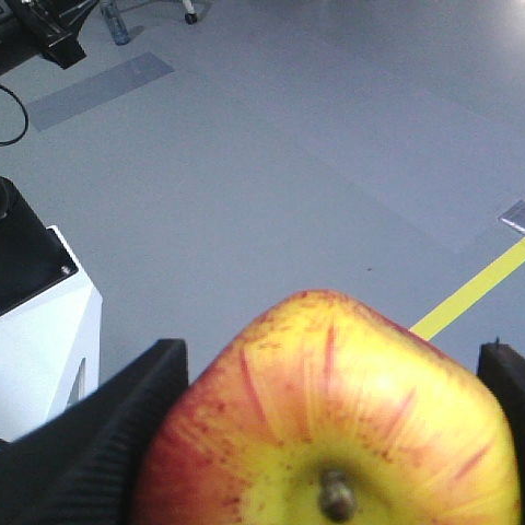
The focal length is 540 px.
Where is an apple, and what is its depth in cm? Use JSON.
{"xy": [328, 418], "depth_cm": 8.9}
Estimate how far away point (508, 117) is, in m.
1.898
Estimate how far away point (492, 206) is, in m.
1.606
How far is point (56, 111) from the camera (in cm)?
223.3
